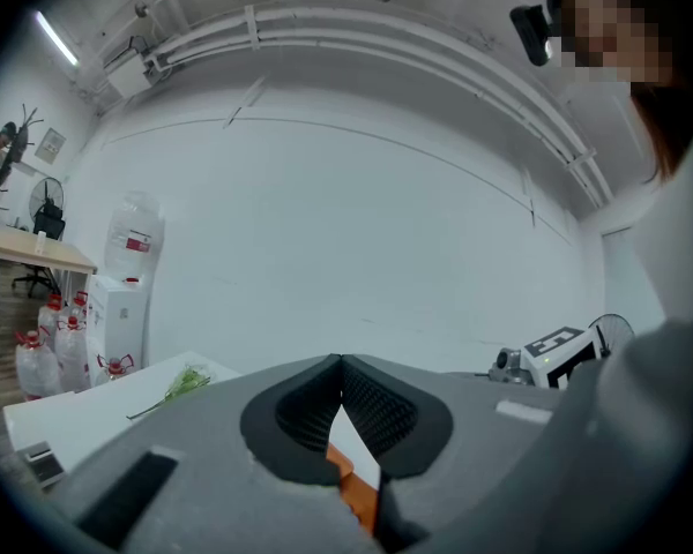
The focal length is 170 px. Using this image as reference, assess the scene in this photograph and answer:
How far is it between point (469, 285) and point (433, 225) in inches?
15.76

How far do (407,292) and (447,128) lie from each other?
132.8 centimetres

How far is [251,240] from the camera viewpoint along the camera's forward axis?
80.5 cm

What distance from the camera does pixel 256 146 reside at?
85.1cm

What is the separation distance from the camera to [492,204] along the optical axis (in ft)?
3.133

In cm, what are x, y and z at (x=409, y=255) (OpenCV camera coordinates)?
(32.4, -10.9, 86.5)

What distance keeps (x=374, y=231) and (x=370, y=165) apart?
0.411m

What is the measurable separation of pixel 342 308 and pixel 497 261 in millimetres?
1018

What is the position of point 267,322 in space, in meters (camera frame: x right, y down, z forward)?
(-0.378, 0.222, 0.781)

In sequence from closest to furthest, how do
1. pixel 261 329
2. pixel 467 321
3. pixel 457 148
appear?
1. pixel 261 329
2. pixel 467 321
3. pixel 457 148

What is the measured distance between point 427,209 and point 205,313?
4.397ft

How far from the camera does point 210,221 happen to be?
2.603 ft

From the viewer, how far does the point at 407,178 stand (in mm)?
907

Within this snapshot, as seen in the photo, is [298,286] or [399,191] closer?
[298,286]

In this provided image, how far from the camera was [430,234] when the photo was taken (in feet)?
2.909

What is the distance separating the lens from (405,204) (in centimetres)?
89.0

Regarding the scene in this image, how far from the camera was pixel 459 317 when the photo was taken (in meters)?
0.863

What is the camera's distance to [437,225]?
89.6 centimetres

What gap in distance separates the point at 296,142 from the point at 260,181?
339 millimetres

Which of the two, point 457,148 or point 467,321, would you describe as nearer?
point 467,321

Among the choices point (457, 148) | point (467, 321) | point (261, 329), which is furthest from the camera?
point (457, 148)

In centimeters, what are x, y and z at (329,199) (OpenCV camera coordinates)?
(-8.6, -40.7, 85.6)

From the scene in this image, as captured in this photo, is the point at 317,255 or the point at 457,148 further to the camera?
the point at 457,148
